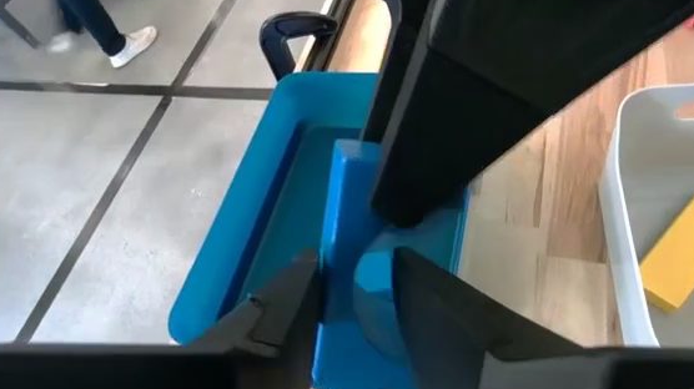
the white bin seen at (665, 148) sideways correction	Right by 0.231 m
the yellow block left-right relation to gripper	Right
